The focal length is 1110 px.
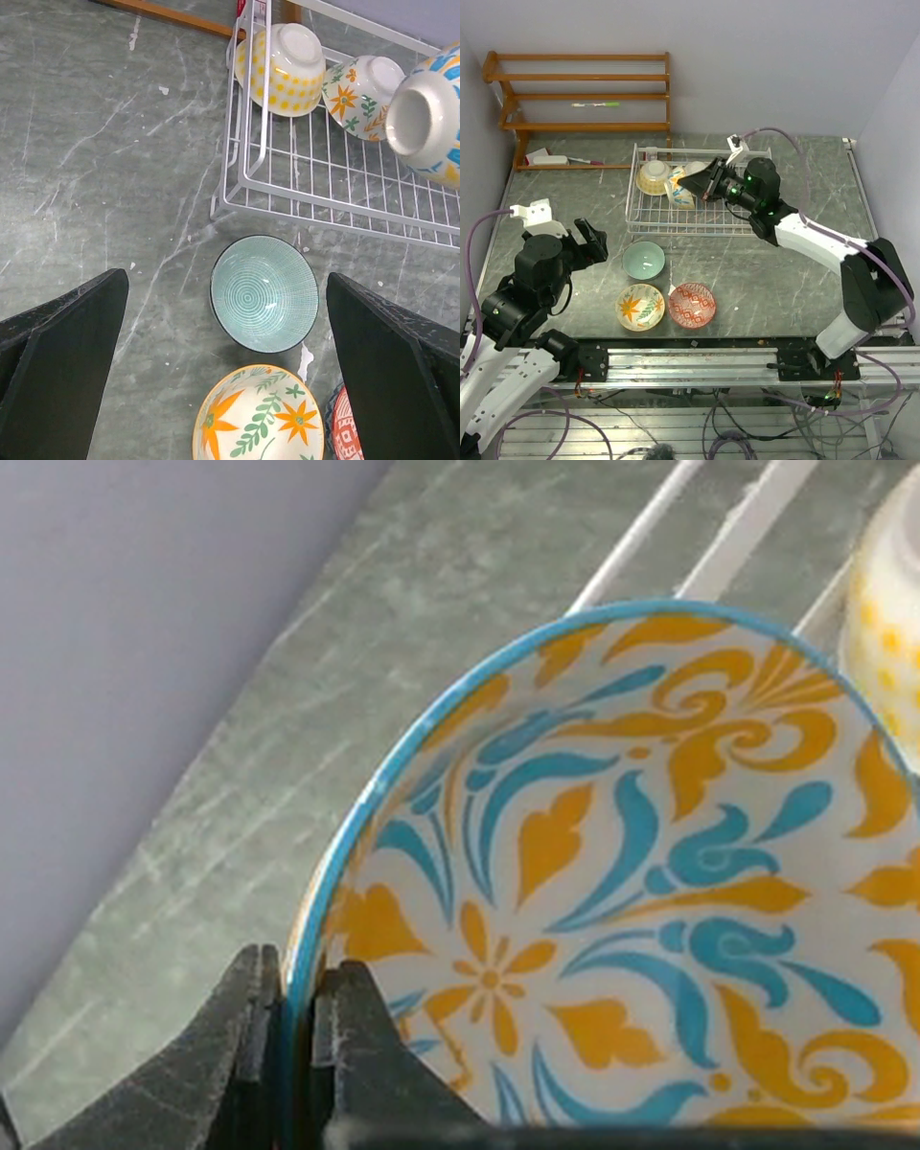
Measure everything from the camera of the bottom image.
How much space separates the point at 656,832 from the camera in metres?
0.190

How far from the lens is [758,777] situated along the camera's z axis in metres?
0.188

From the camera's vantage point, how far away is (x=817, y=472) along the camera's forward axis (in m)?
0.479

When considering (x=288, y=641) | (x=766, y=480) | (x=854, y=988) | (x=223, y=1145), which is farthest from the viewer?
(x=288, y=641)

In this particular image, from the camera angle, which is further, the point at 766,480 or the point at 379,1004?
the point at 766,480

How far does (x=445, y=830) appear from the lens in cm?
17.4

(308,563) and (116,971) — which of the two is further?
(308,563)

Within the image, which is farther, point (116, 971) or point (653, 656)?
point (116, 971)

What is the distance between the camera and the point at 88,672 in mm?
674

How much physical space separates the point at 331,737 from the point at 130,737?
167 mm

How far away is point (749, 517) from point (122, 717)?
0.468 meters

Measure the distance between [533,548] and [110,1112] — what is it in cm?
51.8

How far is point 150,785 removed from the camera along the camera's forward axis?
0.725m

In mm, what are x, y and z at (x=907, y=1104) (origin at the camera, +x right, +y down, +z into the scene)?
(74, 49, 188)

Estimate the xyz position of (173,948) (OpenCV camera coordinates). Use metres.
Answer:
(-0.167, 0.083, 0.629)

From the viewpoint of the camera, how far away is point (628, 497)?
0.547 metres

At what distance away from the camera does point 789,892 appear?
19.3 cm

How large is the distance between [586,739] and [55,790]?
0.581m

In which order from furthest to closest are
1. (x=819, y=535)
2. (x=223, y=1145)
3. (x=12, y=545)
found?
(x=12, y=545) > (x=819, y=535) > (x=223, y=1145)

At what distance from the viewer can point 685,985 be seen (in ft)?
0.636

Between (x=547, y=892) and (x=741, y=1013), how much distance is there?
41 millimetres

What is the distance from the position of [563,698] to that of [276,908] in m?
0.428

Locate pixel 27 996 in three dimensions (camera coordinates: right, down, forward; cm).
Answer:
(-29.8, 13.1, 73.2)
